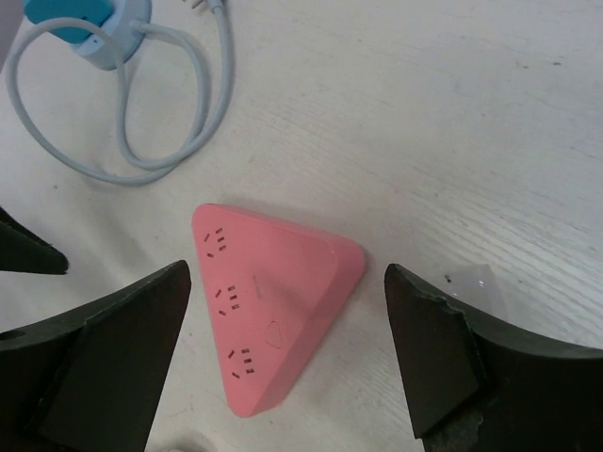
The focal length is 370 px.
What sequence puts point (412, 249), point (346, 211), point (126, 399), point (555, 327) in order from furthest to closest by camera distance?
point (346, 211)
point (412, 249)
point (555, 327)
point (126, 399)

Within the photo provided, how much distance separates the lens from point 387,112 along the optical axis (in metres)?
0.250

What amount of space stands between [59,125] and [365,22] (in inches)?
14.92

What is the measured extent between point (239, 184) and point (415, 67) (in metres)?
0.155

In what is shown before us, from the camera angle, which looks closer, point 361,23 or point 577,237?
point 577,237

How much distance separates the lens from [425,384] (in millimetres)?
103

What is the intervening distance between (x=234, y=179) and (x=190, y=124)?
0.256 ft

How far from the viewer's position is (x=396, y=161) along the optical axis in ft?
0.797

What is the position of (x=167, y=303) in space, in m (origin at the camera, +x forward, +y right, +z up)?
(0.129, -0.047, -0.025)

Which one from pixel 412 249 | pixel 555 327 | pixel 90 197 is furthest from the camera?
pixel 90 197

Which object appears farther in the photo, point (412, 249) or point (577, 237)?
point (412, 249)

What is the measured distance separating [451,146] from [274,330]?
0.157 metres

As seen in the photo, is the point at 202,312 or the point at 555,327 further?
the point at 202,312

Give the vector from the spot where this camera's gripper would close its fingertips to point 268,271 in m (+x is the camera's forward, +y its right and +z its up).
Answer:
(0.079, -0.014, -0.008)

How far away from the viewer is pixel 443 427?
9.0cm

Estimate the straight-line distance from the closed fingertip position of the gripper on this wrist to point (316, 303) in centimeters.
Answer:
6.3

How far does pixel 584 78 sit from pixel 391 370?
0.199 metres

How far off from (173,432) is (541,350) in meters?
0.310

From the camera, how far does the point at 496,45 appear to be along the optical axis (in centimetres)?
22.3

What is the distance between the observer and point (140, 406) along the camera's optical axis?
0.354ft

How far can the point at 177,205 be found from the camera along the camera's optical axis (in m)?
0.330

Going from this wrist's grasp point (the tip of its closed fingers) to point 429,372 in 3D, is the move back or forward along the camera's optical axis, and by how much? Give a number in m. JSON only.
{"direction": "back", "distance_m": 0.049}

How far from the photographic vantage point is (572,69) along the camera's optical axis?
20.3cm

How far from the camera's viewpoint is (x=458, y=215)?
0.725 feet

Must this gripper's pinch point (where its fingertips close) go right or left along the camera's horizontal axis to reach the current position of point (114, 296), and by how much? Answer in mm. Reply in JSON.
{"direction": "left", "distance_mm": 48}

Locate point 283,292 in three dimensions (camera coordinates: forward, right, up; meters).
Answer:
(0.221, -0.011, -0.036)

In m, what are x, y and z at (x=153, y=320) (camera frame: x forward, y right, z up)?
(0.116, -0.047, -0.028)
